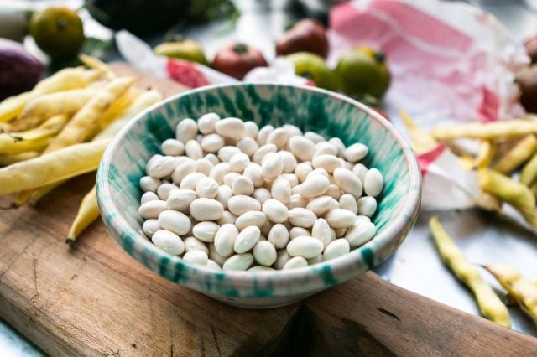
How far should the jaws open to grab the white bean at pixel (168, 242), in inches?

0.4 in

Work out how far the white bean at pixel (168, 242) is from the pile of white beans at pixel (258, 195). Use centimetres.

5.8 cm

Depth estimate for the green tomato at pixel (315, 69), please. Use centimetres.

56.6 cm

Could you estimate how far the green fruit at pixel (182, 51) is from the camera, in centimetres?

59.0 cm

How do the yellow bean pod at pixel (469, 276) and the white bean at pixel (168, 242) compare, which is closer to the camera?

the white bean

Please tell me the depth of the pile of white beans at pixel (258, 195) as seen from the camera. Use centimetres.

37.5 cm

